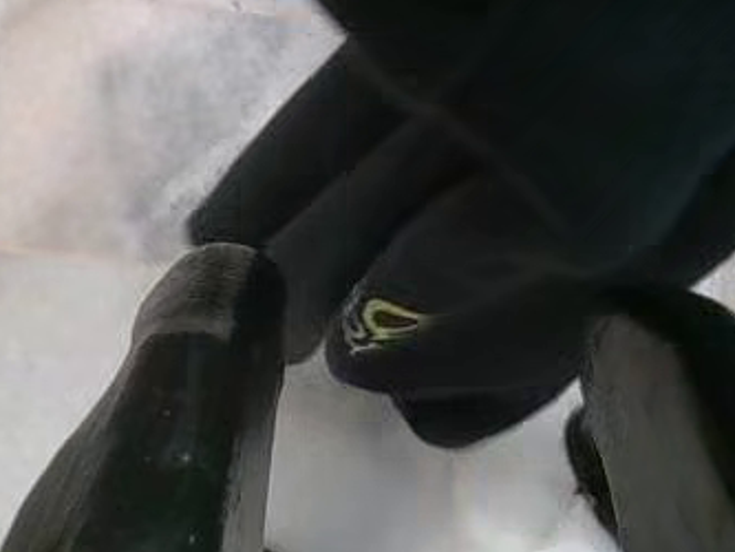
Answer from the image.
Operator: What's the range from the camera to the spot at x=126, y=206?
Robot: Around 29.5 in.
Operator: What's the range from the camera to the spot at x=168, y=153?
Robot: Around 30.3 in.
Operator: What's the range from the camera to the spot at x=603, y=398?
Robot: Around 3.7 in.
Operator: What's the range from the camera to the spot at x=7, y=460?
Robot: Around 26.8 in.
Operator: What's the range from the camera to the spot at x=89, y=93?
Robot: Around 30.2 in.
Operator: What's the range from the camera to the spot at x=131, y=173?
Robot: Around 29.8 in.
